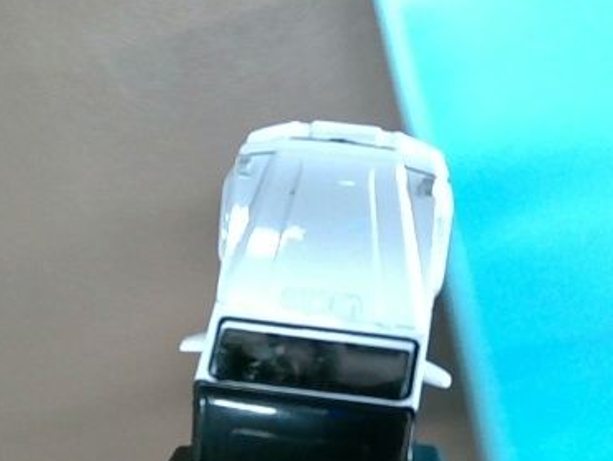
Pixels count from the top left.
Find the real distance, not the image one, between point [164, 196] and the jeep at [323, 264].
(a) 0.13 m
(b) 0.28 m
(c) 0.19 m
c
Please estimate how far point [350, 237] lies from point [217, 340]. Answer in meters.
0.03 m
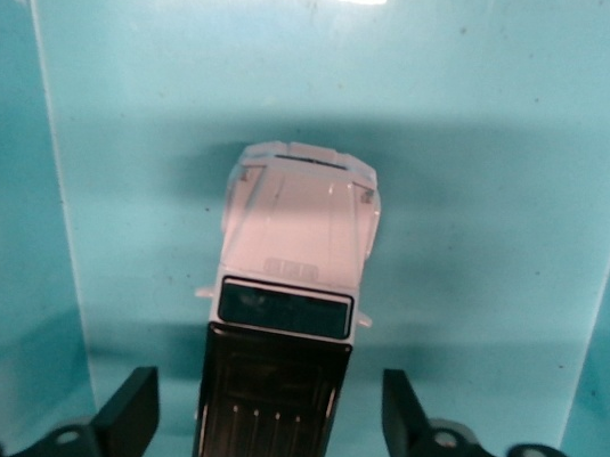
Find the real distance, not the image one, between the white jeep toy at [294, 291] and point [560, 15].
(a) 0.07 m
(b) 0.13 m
b
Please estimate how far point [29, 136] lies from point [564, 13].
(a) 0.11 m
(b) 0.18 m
b
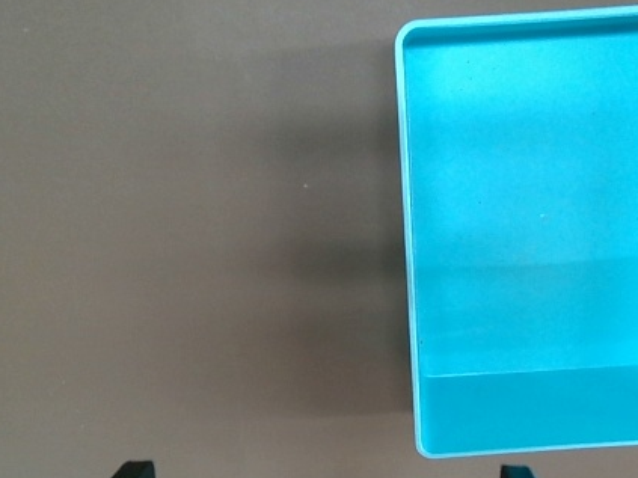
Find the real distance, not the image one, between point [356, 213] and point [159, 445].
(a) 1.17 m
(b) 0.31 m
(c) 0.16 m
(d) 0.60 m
b
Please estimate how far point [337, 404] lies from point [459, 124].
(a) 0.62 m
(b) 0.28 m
b
